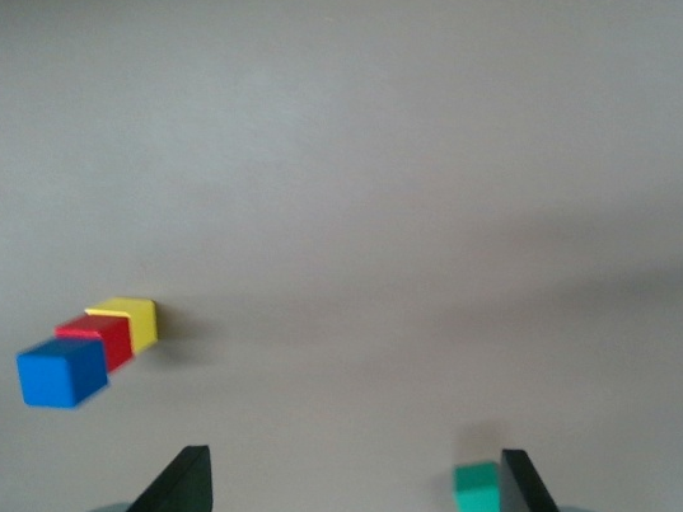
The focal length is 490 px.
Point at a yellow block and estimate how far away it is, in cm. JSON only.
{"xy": [137, 309], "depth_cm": 53.6}
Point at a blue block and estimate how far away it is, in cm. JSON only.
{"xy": [61, 370], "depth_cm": 42.1}
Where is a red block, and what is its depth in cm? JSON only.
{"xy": [112, 330], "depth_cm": 48.8}
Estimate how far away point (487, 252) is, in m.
0.52
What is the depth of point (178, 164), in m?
0.52
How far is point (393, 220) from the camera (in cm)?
51.5
